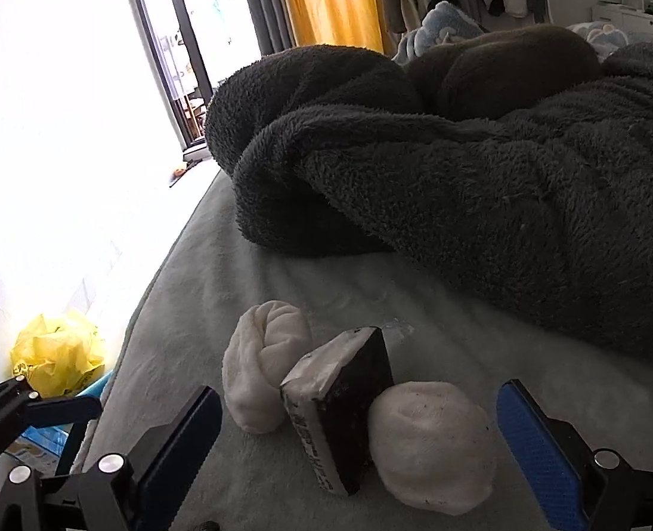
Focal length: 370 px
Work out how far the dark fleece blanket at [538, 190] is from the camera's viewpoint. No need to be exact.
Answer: ~20cm
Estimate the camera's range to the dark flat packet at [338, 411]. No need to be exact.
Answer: ~14cm
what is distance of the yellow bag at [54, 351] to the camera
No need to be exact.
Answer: ~82cm
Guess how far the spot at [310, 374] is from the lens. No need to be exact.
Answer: ~14cm
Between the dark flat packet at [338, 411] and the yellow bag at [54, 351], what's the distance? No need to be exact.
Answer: ~107cm
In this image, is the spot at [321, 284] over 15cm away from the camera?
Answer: Yes
